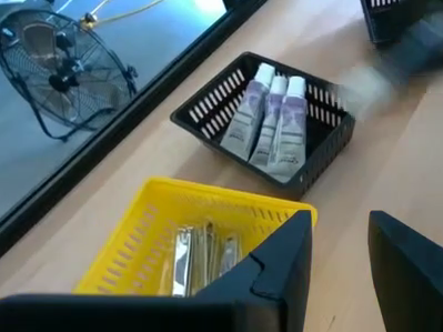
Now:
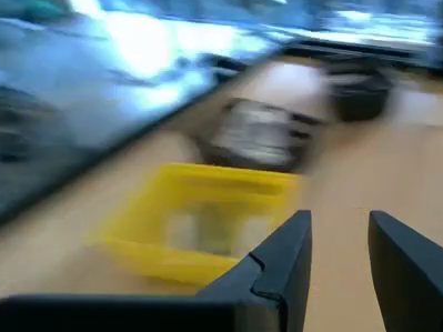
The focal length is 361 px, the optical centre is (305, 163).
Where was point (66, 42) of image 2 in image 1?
out of view
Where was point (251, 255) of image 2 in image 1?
on the gripper
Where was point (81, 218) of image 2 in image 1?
[78, 231]
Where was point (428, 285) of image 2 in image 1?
on the gripper
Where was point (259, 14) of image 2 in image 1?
out of view
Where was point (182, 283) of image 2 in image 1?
out of view
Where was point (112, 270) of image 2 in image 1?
hidden
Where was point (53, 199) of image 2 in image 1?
[50, 204]
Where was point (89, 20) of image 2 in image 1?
out of view
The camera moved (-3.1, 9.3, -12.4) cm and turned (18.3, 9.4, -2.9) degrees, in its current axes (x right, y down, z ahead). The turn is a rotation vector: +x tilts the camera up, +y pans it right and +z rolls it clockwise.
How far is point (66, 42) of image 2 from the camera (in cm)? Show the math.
Same point in image 1: out of view, so can't triangulate
Estimated depth: about 342.4 cm
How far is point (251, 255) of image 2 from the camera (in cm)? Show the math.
Same point in image 1: it moves with the camera, so can't triangulate
Estimated depth: about 7.5 cm
